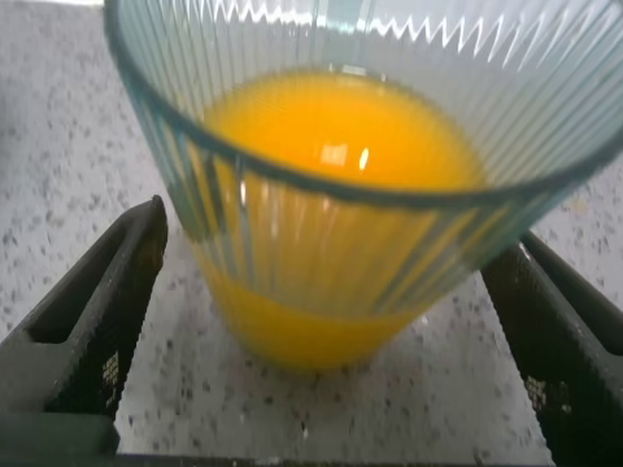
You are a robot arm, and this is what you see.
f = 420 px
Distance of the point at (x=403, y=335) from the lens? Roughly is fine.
Approximately 15 cm.
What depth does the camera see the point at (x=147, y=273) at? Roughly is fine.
Approximately 10 cm.
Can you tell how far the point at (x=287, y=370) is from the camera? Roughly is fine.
Approximately 14 cm.
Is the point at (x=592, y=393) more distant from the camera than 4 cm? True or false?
True.
